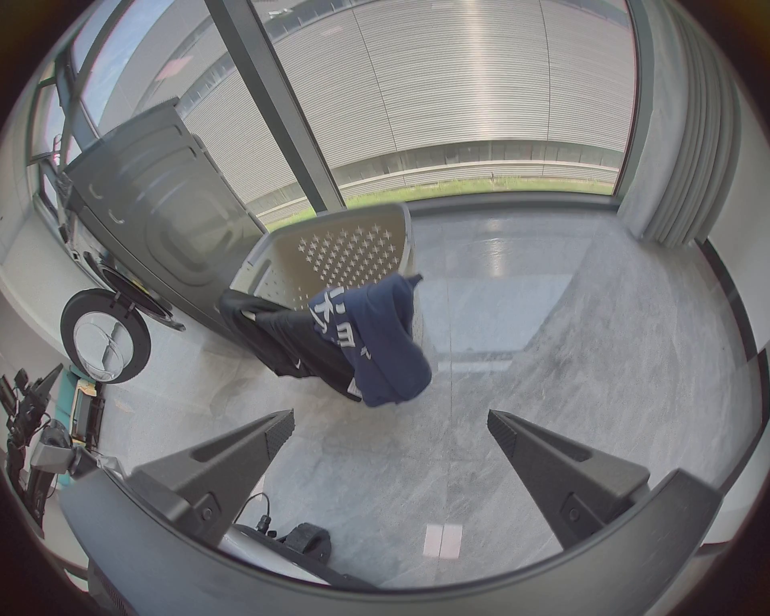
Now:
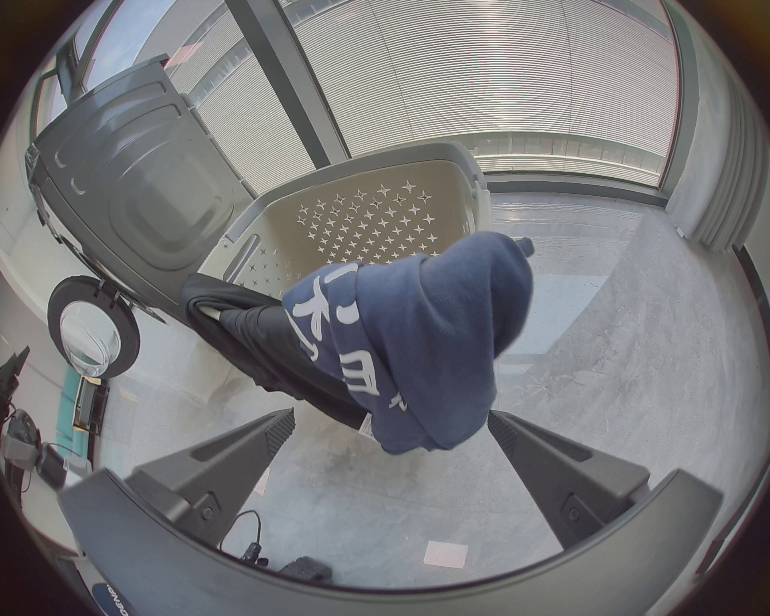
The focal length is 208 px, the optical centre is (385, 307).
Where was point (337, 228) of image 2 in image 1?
[328, 254]
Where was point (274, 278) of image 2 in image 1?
[281, 291]
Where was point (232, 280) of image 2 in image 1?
[254, 293]
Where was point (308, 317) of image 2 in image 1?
[322, 312]
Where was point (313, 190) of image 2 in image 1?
[311, 229]
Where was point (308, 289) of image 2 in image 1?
[322, 298]
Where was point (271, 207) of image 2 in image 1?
[278, 240]
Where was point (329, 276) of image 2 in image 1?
[333, 292]
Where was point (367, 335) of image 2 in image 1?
[348, 317]
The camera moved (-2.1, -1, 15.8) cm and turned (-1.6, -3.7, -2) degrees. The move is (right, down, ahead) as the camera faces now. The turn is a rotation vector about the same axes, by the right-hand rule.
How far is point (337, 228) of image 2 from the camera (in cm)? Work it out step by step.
In image 1: (328, 254)
Lens distortion: small
Without the rotation = (328, 254) rotated by (1.6, 3.7, 2) degrees = (344, 247)
Parallax in y = 247 - 228 = 19 px
Pixels from centre = 247 - 307 = -60 px
Depth = (focal length * move down - pixels from centre * move ahead) / parallax = (208 * (-1) - (-60) * 15.8) / 19 = (-208 - (-948)) / 19 = 740 / 19 = 38.9 cm
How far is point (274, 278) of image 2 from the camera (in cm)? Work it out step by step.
In image 1: (281, 291)
Lens distortion: too large to triangulate
Estimated depth ~ 38.3 cm
